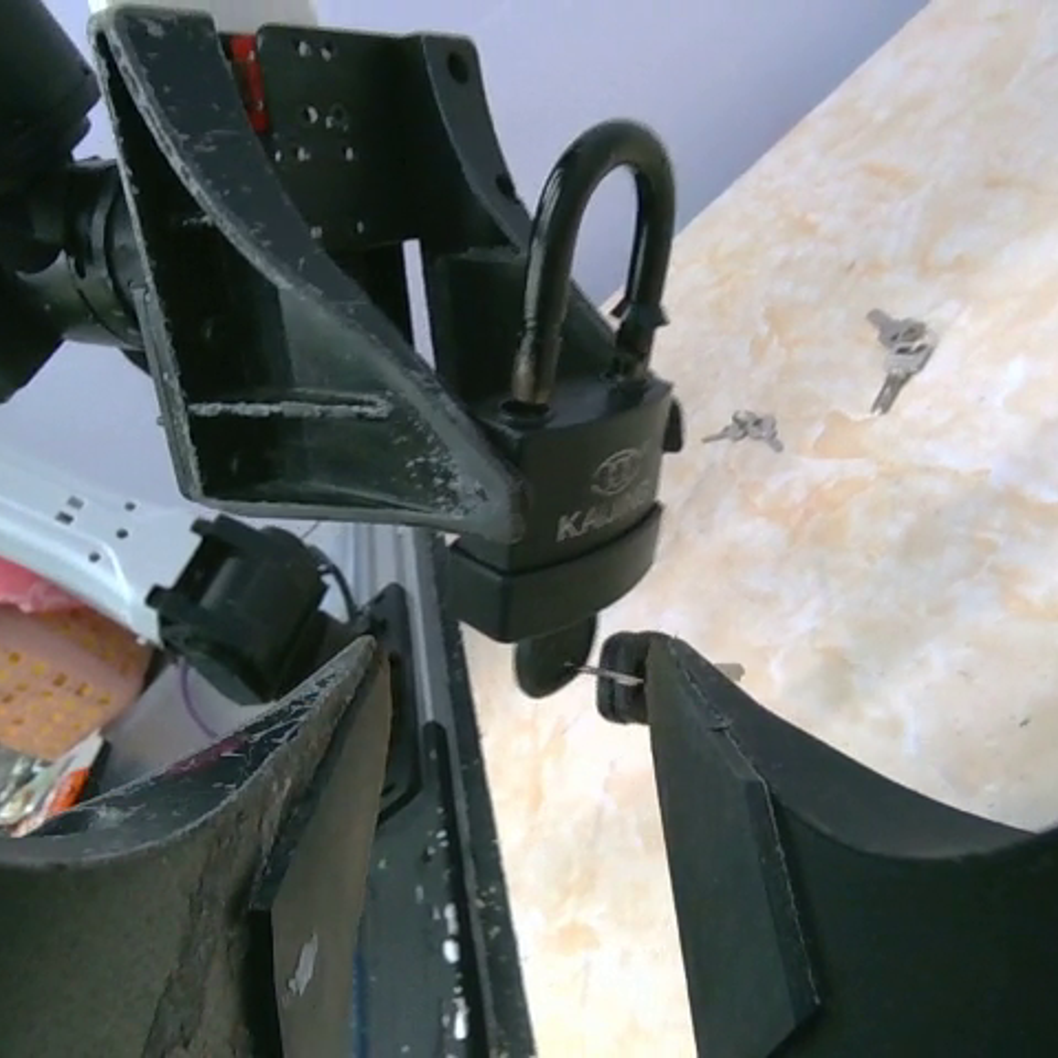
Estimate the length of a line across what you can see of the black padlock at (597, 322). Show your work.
Real span ≈ 12.7 cm
Edges: (522, 682), (639, 126)
Span in the image = √((639 − 522)² + (682 − 126)²) = 568 px
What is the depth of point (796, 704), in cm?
34.2
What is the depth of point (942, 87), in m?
0.542
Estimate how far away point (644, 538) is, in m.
0.200
